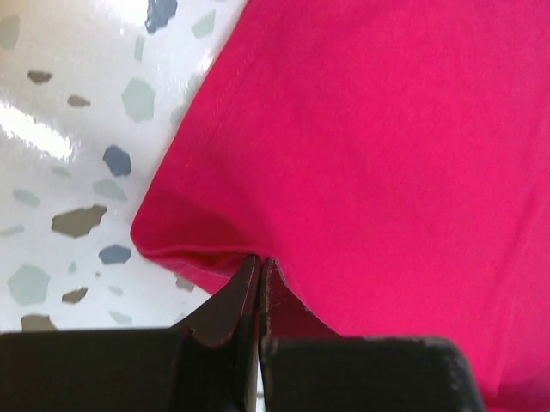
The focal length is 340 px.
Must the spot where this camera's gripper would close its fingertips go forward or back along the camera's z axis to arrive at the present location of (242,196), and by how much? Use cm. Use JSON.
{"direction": "forward", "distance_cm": 4.4}

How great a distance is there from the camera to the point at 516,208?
0.901 feet

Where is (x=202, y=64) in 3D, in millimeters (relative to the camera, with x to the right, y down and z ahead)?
(-38, -70, 162)

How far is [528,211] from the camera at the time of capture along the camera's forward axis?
282 millimetres

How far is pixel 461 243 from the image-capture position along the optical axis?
26.7cm

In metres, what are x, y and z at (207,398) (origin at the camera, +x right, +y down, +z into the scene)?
(-0.011, 0.028, 0.049)

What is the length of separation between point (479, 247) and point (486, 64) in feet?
0.470

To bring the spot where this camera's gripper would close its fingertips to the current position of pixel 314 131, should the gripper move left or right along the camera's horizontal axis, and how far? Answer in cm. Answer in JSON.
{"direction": "right", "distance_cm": 2.8}

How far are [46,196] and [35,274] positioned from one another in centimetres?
4.2

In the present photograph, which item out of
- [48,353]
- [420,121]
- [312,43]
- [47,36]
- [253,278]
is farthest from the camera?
[420,121]

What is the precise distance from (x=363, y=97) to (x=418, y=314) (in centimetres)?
18.9

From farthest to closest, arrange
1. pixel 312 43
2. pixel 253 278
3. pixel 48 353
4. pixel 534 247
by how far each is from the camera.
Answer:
pixel 534 247 > pixel 312 43 > pixel 253 278 > pixel 48 353

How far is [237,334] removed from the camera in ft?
0.229

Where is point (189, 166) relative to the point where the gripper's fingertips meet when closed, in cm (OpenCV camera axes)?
(-4.0, -4.6, 2.7)

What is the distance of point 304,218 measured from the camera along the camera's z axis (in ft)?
0.693

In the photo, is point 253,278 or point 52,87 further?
point 52,87

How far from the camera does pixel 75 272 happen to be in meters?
0.175

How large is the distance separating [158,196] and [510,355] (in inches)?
15.27

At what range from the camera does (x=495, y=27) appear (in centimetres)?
20.8

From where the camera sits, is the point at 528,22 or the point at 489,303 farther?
the point at 489,303

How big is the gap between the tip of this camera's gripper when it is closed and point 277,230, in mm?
60

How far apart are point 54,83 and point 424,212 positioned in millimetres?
233

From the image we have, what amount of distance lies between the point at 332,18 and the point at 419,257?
180 mm

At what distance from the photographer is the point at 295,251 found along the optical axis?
0.217 metres

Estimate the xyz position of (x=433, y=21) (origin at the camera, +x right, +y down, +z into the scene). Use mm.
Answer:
(89, -109, 193)

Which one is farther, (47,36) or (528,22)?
(528,22)

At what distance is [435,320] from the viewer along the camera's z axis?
0.290 m
